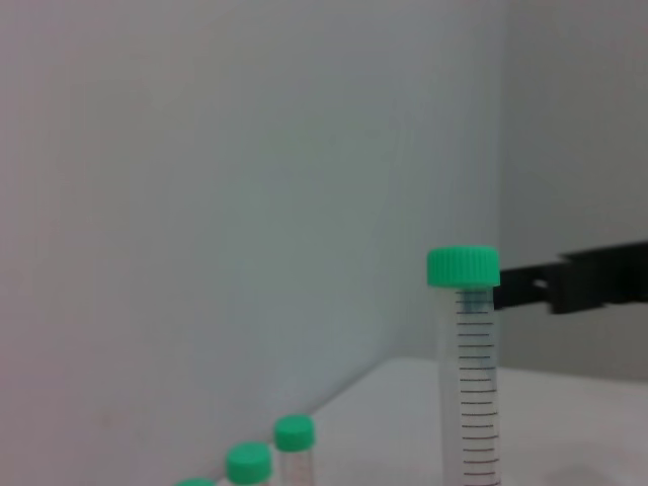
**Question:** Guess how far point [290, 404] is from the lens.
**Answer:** 0.550 meters

